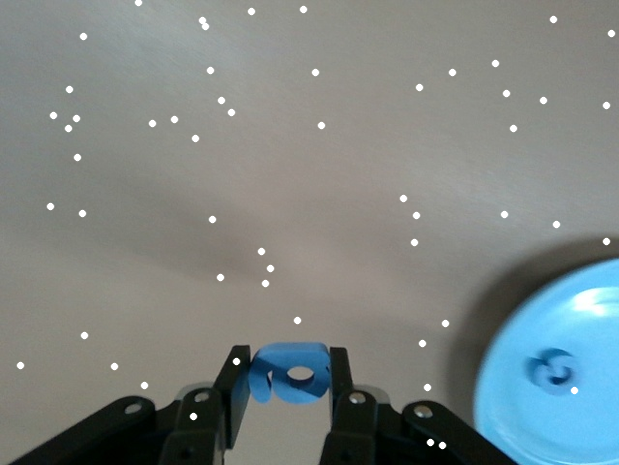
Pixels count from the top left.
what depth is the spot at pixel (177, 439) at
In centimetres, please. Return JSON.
{"estimate_cm": 9.0}
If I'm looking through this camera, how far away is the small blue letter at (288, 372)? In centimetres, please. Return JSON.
{"estimate_cm": 15.7}
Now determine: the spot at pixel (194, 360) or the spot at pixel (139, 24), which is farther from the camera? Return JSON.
{"estimate": "spot at pixel (194, 360)"}
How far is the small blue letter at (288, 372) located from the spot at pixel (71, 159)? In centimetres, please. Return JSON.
{"estimate_cm": 19.8}
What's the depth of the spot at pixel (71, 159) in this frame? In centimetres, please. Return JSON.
{"estimate_cm": 23.9}
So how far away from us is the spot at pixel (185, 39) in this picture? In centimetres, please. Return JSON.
{"estimate_cm": 22.1}
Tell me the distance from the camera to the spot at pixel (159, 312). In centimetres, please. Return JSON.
{"estimate_cm": 26.4}
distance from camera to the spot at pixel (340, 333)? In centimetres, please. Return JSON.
{"estimate_cm": 26.6}
